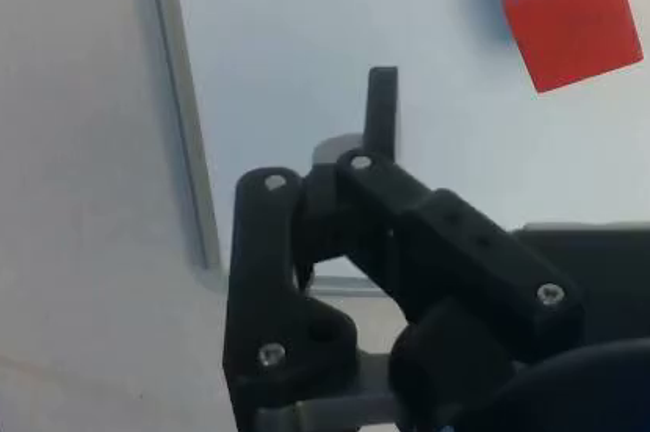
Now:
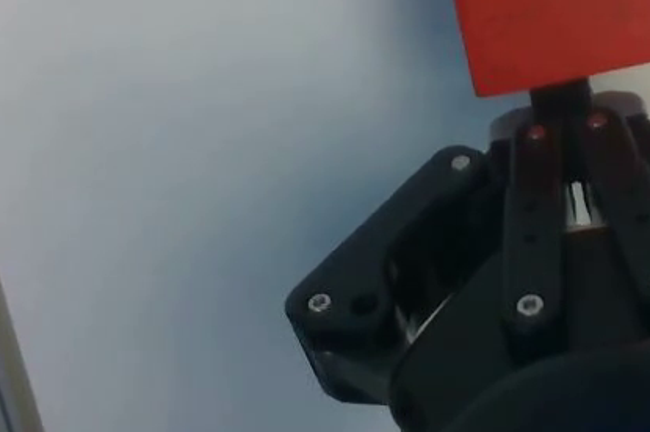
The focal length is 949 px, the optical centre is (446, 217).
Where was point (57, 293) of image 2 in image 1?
[216, 32]
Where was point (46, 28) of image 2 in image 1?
out of view
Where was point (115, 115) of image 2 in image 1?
out of view
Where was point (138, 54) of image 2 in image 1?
out of view
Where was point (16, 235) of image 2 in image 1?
out of view
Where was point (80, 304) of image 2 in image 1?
[231, 41]
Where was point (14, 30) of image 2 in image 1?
out of view
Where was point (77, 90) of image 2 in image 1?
out of view
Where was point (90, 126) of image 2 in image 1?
out of view
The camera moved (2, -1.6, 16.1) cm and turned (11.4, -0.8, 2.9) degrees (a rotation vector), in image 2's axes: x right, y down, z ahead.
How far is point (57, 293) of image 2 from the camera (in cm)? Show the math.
Same point in image 1: (216, 32)
Lens distortion: small
Without the rotation = (216, 32) rotated by (-11.4, 0.8, -2.9) degrees = (230, 235)
Parallax in x = 230 - 57 = 173 px
Pixels from centre = 230 - 446 = -216 px
Depth = (focal length · move right - pixels from centre · move ahead) / parallax = (949 · 2 - (-216) · 16.1) / 173 = (1898 - (-3477.6)) / 173 = 5375.6 / 173 = 31.1 cm
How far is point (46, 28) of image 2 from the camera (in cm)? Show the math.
Same point in image 1: out of view, so can't triangulate
Depth by eye ≈ 26.7 cm
